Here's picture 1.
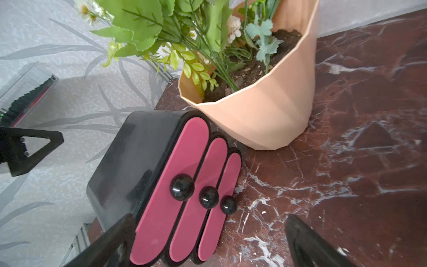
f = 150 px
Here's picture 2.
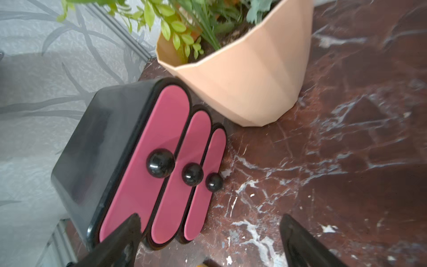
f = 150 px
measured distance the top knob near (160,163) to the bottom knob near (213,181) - 0.111 m.
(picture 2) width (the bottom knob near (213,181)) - 0.028 m.
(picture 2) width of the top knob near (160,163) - 0.027 m.
